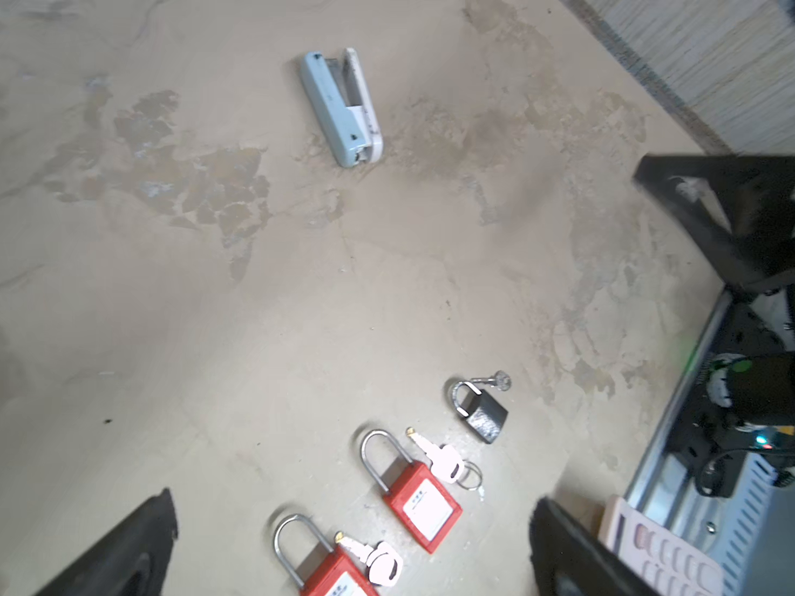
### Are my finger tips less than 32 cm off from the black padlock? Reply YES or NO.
YES

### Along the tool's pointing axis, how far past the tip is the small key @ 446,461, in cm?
15.0 cm

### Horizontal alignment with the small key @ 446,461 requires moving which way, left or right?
Right

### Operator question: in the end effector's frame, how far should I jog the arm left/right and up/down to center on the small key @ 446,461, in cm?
7.9 cm right; 14.5 cm down

